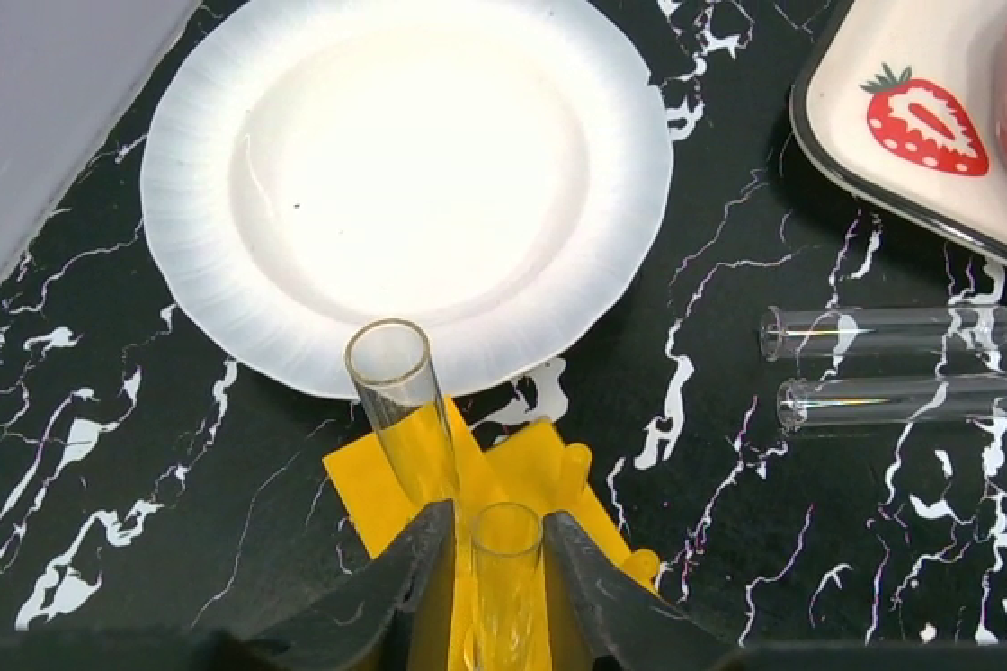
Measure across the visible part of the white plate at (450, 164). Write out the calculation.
Physical size ≈ 20.1 cm
Edges: (142, 198), (666, 198)
Apparent size = 666 - 142 = 524 px
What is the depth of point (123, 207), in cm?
31.5
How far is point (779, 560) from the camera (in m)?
0.27
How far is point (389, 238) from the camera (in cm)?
29.7
